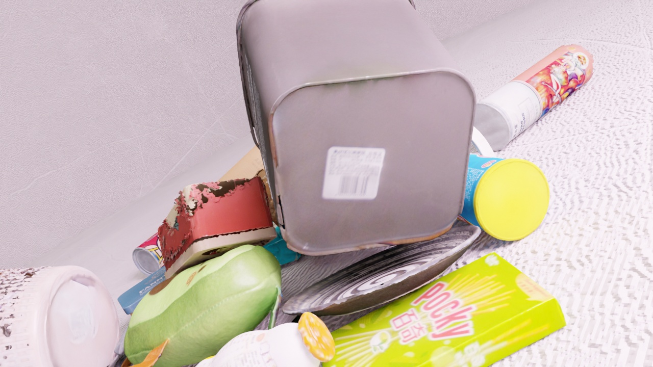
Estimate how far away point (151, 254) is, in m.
0.851
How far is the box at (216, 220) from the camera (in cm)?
50.7
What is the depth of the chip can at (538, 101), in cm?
66.5
